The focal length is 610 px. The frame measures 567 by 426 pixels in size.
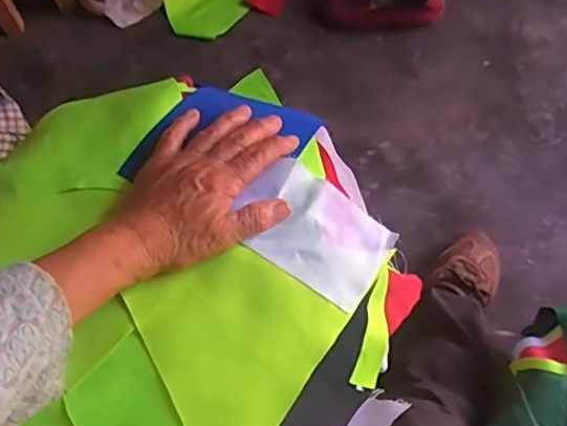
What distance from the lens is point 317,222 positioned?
1.511 ft

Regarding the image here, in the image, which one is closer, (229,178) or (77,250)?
(77,250)

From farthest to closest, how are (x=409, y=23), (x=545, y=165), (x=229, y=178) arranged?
1. (x=409, y=23)
2. (x=545, y=165)
3. (x=229, y=178)

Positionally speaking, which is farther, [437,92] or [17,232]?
[437,92]

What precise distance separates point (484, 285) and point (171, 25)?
2.272 ft

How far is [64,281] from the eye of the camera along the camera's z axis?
378mm

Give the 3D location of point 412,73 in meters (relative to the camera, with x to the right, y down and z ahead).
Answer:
(0.221, -0.237, 1.067)

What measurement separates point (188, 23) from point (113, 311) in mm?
808

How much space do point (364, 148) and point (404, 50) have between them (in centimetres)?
20.4

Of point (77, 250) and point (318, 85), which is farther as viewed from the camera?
point (318, 85)

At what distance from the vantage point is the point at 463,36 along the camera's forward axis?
1.087 m

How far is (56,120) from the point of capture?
0.522 m

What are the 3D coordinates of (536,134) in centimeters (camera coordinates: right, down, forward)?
(41.0, -12.6, 100.5)

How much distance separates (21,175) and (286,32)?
724mm

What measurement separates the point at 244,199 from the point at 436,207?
57.0 cm

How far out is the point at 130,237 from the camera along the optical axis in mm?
409

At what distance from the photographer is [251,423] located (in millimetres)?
405

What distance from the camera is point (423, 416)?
469 mm

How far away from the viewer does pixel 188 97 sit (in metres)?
0.513

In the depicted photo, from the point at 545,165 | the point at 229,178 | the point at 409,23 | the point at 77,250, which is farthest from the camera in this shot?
the point at 409,23

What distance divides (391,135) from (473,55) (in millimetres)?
212

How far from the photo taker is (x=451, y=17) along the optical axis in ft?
3.620

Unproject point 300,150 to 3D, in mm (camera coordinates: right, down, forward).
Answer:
(13, -49, 492)
